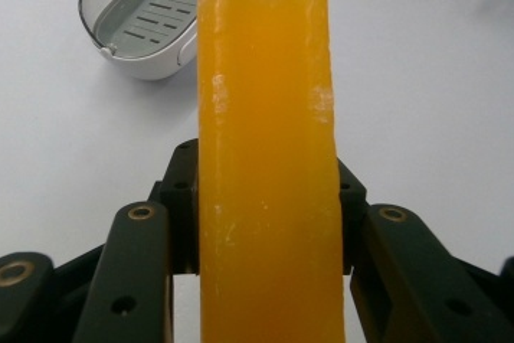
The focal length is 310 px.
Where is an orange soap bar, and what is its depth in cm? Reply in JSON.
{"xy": [269, 206], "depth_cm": 7.3}
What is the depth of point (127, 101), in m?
0.257
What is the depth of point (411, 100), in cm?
24.6
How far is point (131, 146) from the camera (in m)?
0.245
